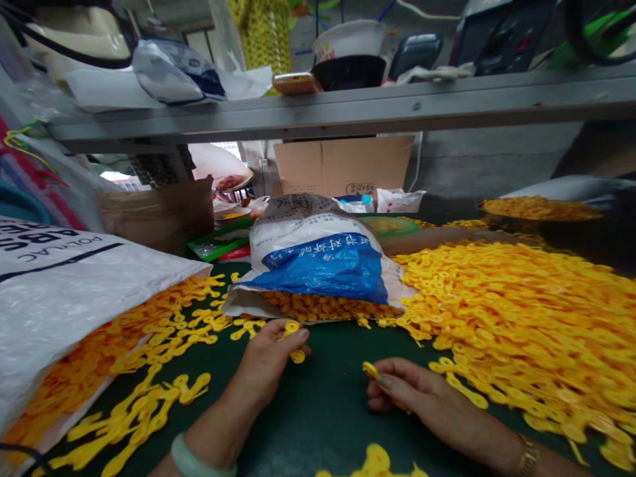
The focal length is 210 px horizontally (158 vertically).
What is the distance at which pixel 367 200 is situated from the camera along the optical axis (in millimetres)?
1865

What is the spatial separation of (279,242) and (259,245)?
71mm

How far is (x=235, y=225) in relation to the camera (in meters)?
0.789

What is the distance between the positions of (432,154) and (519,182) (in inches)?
33.63

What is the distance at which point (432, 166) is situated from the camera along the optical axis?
2.176 meters

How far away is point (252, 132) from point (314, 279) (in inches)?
23.08

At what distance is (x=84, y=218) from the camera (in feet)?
1.489

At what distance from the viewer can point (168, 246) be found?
1.988ft

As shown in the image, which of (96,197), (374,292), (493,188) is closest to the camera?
(374,292)

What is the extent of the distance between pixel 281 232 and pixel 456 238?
0.535 m

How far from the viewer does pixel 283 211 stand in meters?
0.596

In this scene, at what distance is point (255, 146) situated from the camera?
2.213 meters

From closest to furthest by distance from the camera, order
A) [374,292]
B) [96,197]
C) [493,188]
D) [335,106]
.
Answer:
[335,106], [374,292], [96,197], [493,188]

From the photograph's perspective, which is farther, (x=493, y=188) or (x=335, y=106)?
(x=493, y=188)

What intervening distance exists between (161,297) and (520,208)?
1199mm

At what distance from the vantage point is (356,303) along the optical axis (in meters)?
0.456

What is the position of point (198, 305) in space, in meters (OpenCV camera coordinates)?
(-0.279, 0.206, 0.474)

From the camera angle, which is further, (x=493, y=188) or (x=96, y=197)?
(x=493, y=188)

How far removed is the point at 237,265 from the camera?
25.50 inches

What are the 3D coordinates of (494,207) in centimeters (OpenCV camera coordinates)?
(71.1, -16.6, 89.1)

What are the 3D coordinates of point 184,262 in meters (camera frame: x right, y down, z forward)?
(-0.315, 0.076, 0.474)

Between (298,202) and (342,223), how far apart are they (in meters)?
0.231

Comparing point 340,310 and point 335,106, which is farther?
point 340,310
